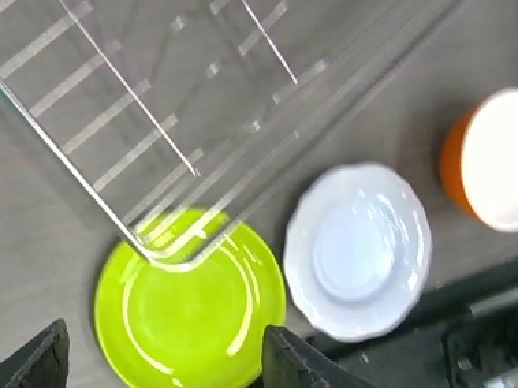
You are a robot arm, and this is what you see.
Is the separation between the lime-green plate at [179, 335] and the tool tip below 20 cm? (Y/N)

N.

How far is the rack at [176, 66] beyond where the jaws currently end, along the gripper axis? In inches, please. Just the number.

11.4

